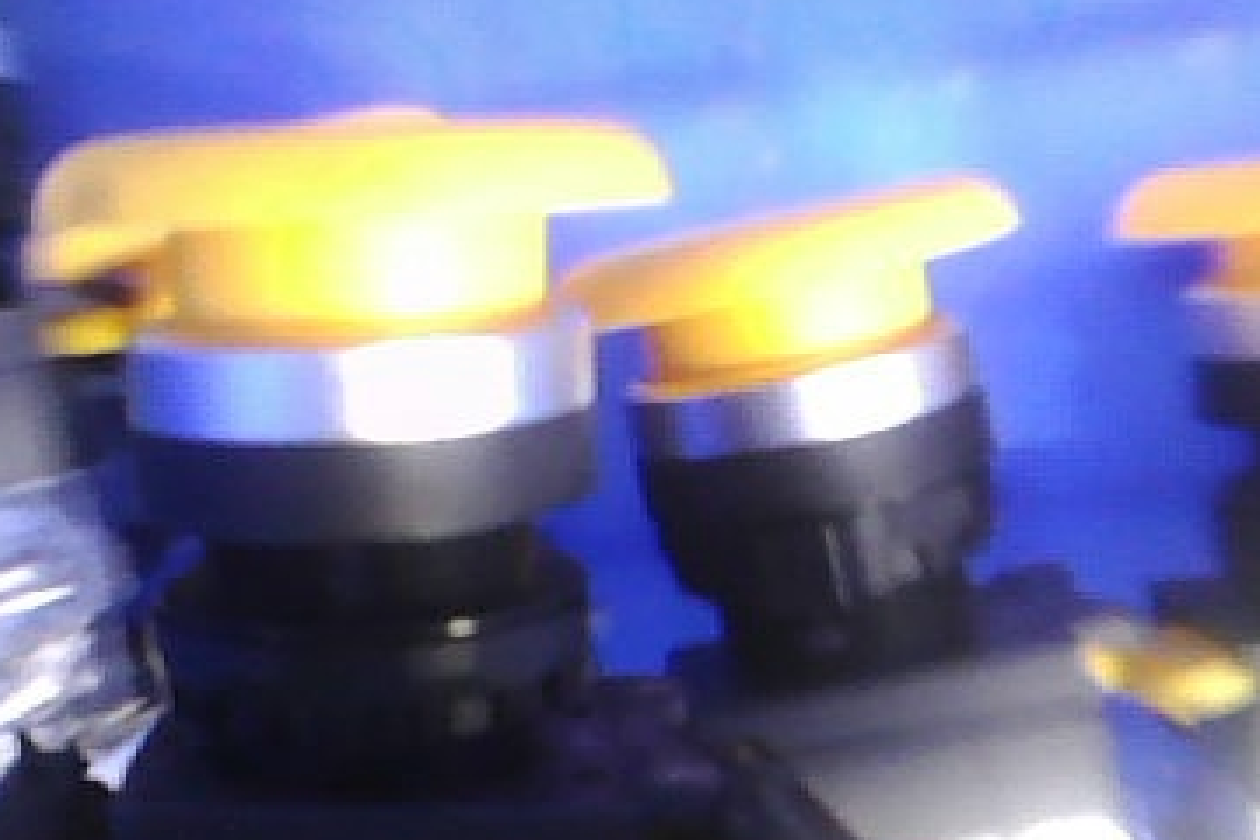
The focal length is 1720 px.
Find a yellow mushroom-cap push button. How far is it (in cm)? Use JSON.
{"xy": [806, 407], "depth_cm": 14.1}
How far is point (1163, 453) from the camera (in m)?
0.167
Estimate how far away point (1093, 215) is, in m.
0.166
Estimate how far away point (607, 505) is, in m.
0.173
